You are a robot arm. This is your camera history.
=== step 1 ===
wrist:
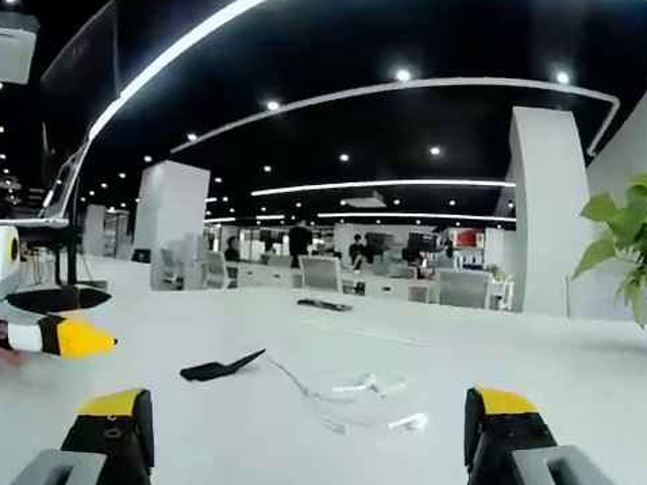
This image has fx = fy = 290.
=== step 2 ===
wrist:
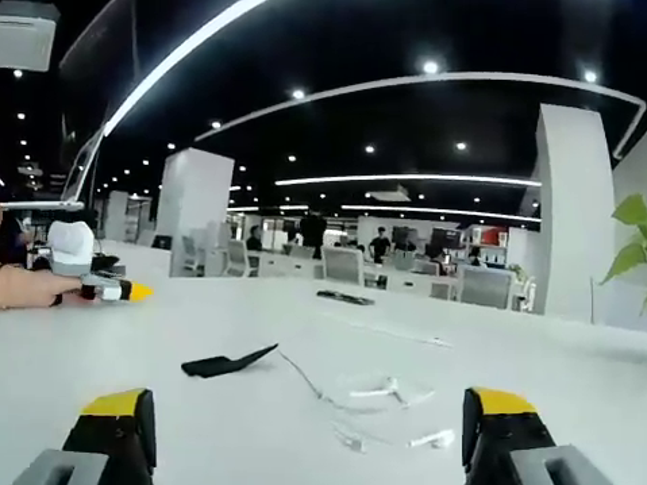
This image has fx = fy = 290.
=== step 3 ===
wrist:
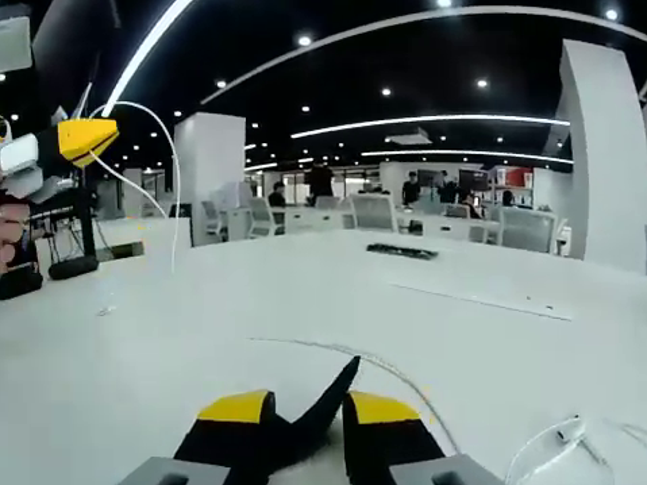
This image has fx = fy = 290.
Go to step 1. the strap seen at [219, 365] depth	0.27 metres.
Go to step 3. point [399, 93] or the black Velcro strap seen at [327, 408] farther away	Point [399, 93].
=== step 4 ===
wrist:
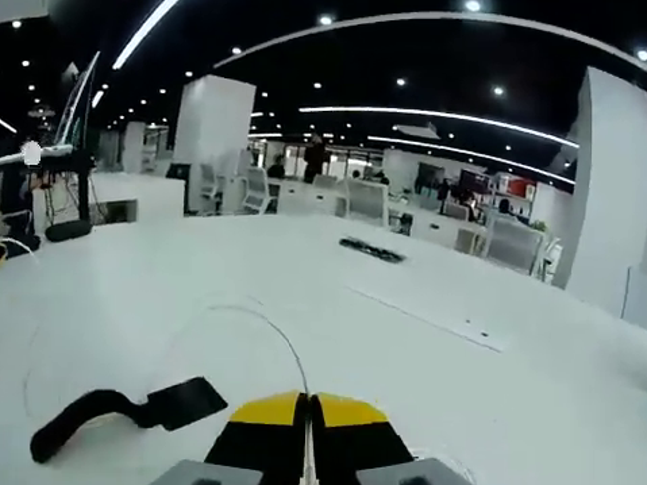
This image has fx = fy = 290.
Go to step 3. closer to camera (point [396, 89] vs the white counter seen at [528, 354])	The white counter seen at [528, 354].
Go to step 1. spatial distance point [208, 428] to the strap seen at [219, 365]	0.12 metres.
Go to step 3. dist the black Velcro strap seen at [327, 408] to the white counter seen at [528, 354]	0.16 metres.
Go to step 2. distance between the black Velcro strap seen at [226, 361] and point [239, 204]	5.80 metres.
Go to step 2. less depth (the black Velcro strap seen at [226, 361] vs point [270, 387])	Point [270, 387].
